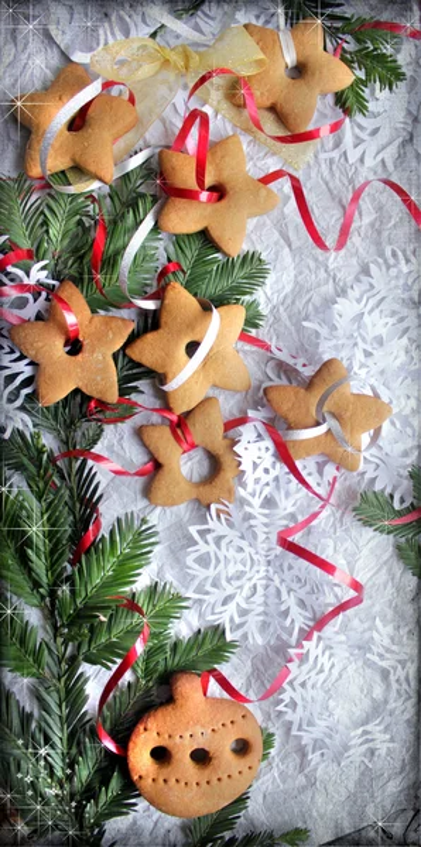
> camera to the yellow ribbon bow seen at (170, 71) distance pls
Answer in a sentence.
Its depth is about 76.5 cm.
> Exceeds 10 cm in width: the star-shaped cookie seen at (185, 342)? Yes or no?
no
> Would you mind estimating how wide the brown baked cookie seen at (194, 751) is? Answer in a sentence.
It measures about 7.8 cm.
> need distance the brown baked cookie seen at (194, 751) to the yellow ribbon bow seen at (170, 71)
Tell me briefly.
About 40.5 cm, straight-line.
